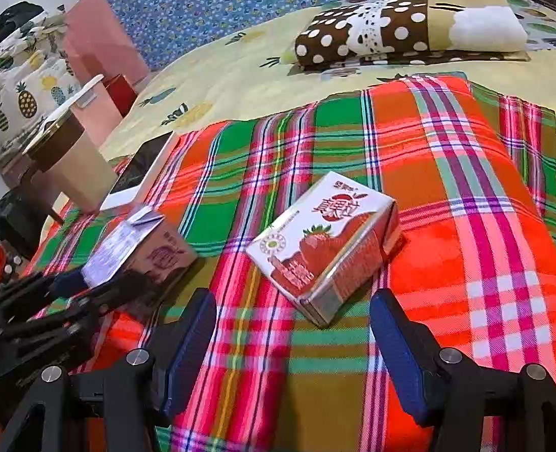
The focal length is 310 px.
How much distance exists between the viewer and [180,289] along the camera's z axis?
221 millimetres

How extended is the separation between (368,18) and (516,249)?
21.59 inches

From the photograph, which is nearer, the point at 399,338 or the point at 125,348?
the point at 399,338

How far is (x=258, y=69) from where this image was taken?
2.439 ft

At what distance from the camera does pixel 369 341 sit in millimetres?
144

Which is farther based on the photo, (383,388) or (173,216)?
(173,216)

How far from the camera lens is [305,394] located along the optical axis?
0.139m

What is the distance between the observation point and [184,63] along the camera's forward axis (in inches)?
43.13

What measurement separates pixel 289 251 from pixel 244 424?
96mm

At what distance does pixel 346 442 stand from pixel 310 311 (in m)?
0.067

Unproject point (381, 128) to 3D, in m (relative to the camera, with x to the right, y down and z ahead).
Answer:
(0.088, -0.082, 0.246)

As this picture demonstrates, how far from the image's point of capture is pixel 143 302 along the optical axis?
20.3 centimetres

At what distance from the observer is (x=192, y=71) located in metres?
0.985

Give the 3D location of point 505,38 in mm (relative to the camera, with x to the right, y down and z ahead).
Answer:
(402, -331, 368)

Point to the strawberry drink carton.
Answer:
(328, 241)

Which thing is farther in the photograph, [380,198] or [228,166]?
[228,166]

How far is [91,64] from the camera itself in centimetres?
125.2

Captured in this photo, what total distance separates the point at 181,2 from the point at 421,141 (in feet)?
4.324
